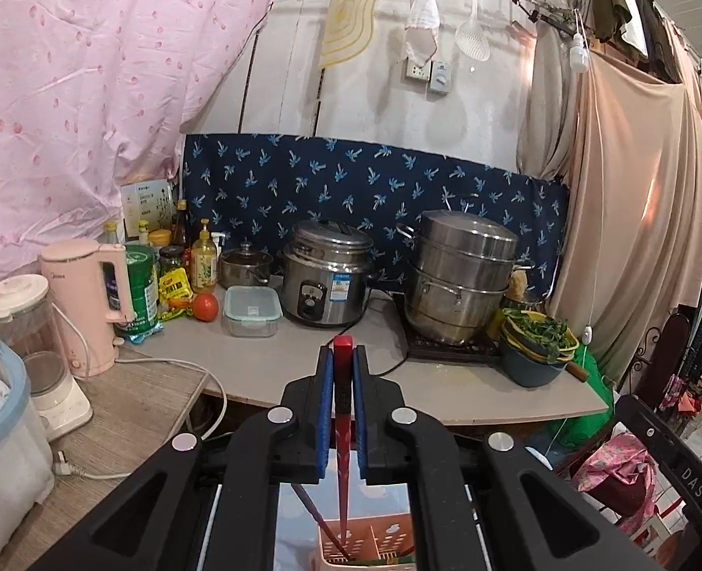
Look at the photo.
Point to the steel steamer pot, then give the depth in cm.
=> (459, 278), 72.5 cm
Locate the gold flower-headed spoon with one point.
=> I can't see the gold flower-headed spoon here.
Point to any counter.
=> (260, 365)
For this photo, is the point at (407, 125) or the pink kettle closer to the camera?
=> For the point at (407, 125) versus the pink kettle, closer to the camera is the pink kettle.
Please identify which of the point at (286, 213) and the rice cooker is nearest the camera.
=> Comparing the point at (286, 213) and the rice cooker, the smaller distance from the camera belongs to the rice cooker.
